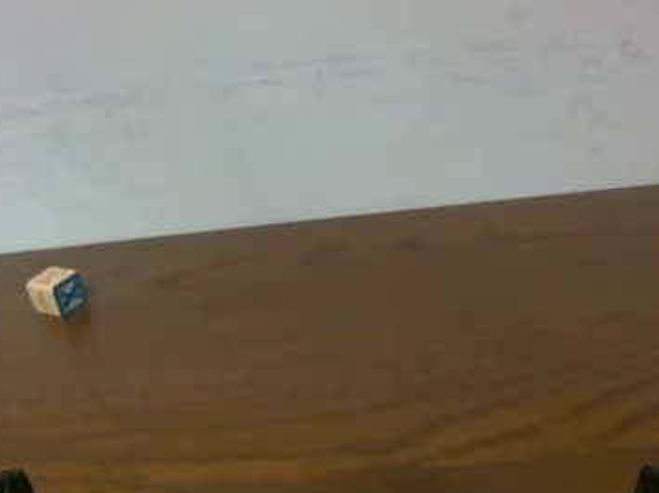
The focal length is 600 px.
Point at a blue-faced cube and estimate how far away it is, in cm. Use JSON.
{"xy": [58, 292], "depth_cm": 48.7}
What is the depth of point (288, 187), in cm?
60.8
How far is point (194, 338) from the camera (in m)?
0.451
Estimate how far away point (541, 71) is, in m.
0.561
